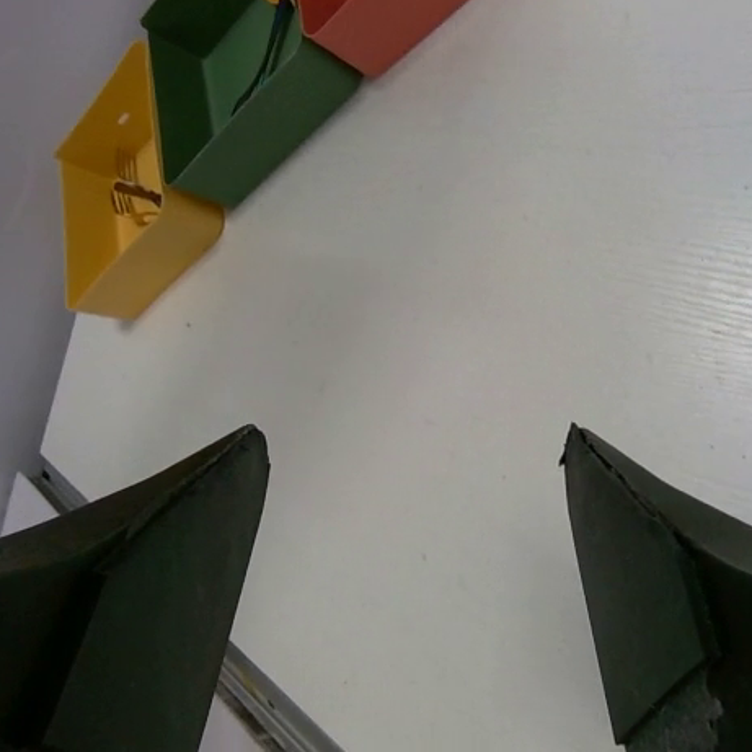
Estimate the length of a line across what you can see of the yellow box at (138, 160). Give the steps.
Real size ≈ 24.3 cm
Edges: (132, 45), (147, 305)
Size in the image = √((147 − 132)² + (305 − 45)²) = 260 px
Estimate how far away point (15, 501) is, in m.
0.757
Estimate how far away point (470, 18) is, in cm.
41.9
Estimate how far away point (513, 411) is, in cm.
35.2
